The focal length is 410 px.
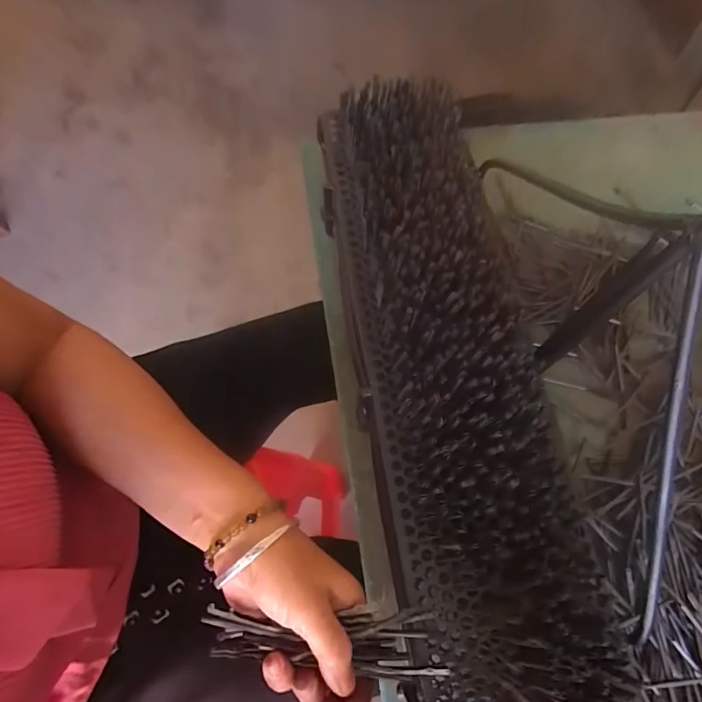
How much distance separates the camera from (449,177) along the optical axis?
14.48 inches

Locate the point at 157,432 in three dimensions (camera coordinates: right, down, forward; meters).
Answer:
(-0.130, 0.058, 0.292)

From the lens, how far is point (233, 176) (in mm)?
1368

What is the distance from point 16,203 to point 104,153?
30.5cm

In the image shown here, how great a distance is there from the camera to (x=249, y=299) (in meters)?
1.23

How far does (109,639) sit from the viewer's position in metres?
0.31

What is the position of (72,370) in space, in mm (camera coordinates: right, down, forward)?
(-182, 17, 295)

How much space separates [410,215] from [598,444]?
0.29 meters

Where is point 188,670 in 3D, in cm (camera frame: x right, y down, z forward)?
(-13.6, 27.2, 33.2)

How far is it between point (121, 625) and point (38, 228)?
134.4cm

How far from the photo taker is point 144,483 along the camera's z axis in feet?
0.92

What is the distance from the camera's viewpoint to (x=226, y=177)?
137.7 centimetres

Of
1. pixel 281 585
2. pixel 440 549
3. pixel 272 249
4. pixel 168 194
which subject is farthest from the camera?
pixel 168 194

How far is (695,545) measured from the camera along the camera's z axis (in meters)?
0.32

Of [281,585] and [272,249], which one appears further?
[272,249]

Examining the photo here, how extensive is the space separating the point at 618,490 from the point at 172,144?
1564 mm

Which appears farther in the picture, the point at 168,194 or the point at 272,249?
the point at 168,194

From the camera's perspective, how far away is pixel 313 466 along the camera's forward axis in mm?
901

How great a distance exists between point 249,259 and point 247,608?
114.6 centimetres

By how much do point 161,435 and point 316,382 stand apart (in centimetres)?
36.8

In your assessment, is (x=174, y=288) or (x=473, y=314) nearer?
(x=473, y=314)

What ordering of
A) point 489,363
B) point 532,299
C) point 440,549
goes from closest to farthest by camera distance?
point 440,549 < point 489,363 < point 532,299

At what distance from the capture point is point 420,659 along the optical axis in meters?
0.23
